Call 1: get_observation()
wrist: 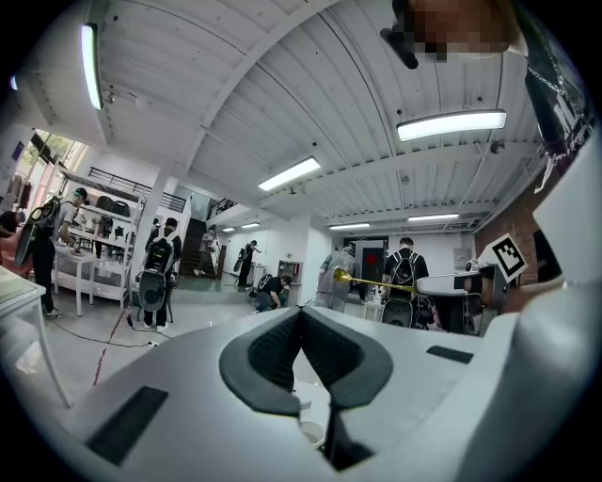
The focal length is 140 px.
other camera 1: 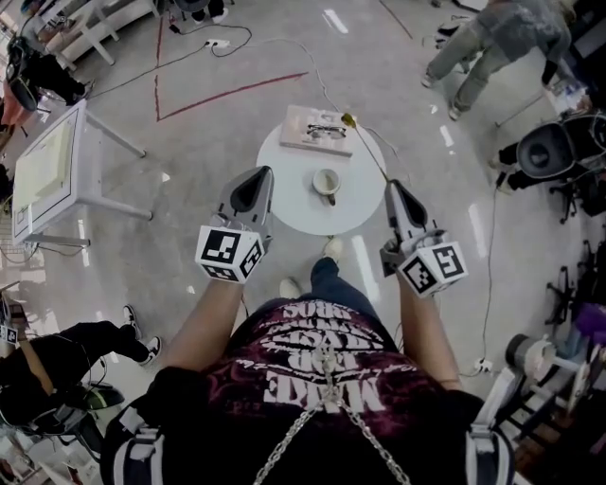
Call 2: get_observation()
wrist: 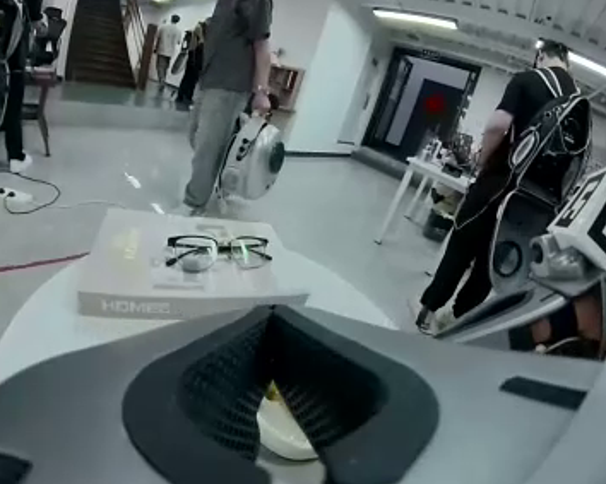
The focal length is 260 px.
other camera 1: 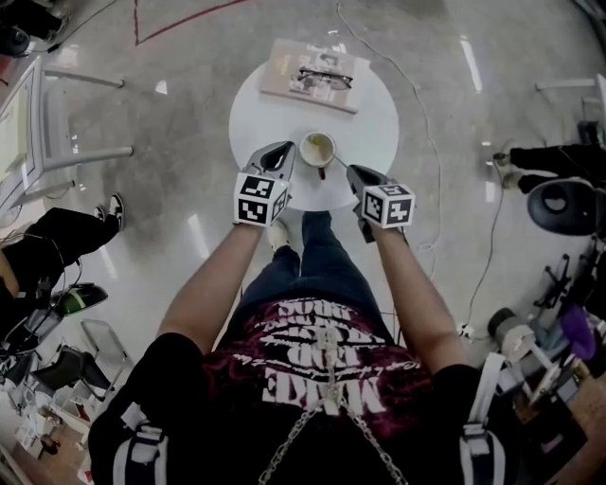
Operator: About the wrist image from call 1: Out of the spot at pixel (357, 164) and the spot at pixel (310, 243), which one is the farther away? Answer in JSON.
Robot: {"value": "spot at pixel (310, 243)"}
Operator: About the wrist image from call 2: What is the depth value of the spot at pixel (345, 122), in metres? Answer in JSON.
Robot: {"value_m": 4.43}
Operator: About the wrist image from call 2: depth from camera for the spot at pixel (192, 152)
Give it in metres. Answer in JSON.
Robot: {"value_m": 2.66}
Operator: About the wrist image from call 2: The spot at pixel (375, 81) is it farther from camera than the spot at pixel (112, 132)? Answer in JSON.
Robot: {"value": true}
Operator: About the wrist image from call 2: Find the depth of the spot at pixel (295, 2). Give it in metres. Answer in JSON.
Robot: {"value_m": 2.74}
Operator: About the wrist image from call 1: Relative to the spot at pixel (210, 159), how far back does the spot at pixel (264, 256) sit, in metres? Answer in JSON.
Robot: {"value_m": 2.68}
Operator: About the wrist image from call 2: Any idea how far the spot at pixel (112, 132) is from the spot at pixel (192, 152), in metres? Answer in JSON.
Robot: {"value_m": 1.04}
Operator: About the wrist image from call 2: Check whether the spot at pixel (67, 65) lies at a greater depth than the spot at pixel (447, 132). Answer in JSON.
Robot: {"value": false}
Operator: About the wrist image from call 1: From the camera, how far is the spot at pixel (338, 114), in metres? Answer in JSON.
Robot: {"value_m": 1.31}
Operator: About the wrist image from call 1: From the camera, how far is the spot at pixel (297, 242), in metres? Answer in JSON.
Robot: {"value_m": 4.24}
